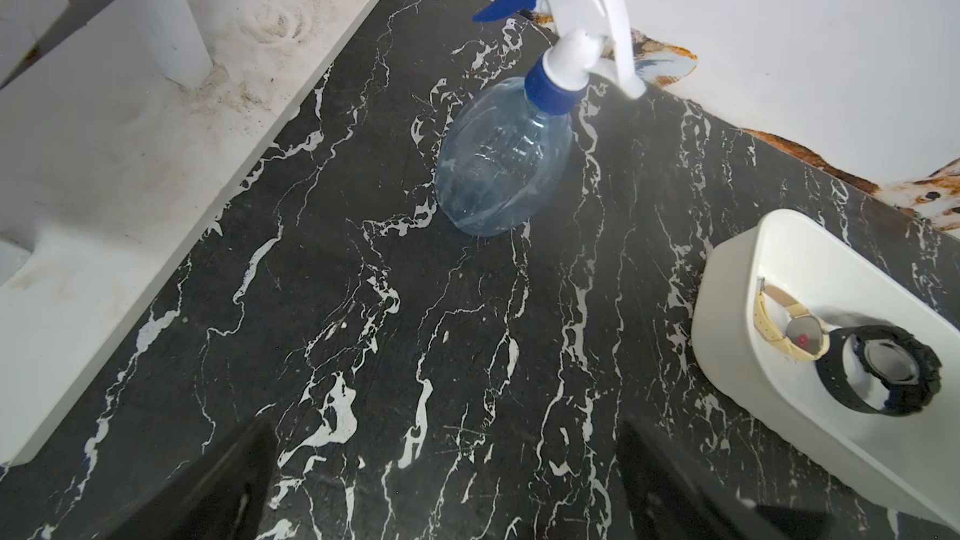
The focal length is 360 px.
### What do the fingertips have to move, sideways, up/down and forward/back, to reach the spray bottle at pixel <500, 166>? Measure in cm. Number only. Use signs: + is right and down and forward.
3.3, -1.9, 15.4

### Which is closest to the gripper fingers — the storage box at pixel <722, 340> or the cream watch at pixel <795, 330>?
storage box

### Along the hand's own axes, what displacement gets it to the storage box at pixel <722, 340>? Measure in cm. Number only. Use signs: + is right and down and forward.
21.2, 11.0, 15.1

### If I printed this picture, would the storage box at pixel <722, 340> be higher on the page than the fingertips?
yes

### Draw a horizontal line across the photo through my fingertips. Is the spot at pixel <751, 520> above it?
no

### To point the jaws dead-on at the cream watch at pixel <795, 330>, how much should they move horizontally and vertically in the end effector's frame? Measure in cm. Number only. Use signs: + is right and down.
32.0, 14.1

